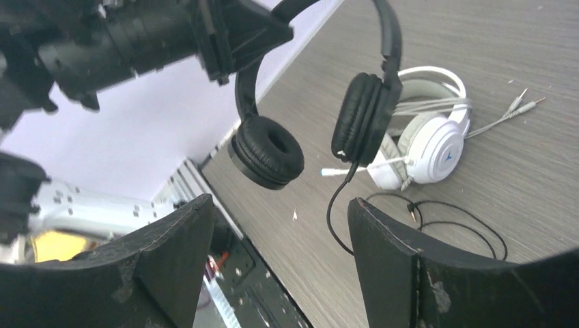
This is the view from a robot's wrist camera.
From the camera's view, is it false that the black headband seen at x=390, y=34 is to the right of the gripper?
No
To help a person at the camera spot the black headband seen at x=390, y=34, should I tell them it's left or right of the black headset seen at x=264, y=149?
Right
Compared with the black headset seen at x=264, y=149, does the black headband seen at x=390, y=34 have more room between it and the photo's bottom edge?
Yes
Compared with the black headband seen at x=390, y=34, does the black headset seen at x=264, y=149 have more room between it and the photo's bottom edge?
No
